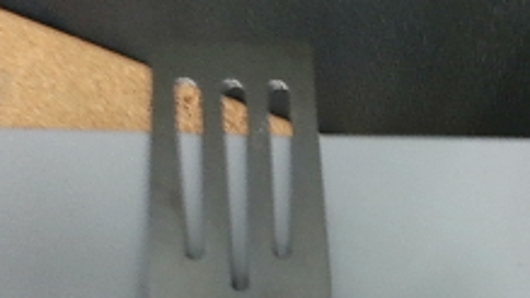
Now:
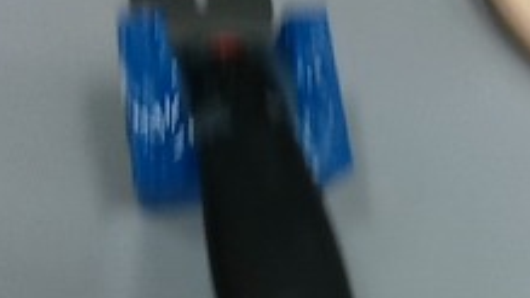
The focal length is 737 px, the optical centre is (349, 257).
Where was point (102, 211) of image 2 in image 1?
out of view
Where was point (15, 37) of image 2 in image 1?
out of view
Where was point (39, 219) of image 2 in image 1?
out of view
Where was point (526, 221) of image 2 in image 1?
out of view
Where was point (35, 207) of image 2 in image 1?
out of view
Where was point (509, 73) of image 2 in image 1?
out of view
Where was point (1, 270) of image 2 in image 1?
out of view
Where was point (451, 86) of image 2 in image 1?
out of view
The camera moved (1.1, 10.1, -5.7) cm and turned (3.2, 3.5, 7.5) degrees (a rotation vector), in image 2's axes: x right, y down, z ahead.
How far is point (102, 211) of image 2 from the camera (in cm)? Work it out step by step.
In image 1: out of view, so can't triangulate
Depth by eye: about 19.8 cm
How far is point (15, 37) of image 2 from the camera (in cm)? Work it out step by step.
In image 1: out of view, so can't triangulate
Depth by eye: about 21.5 cm
